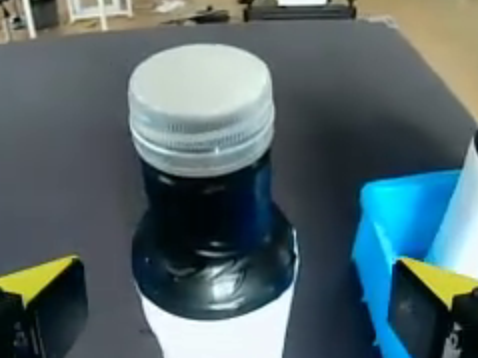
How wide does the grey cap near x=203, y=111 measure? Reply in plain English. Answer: Something like 0.037 meters.
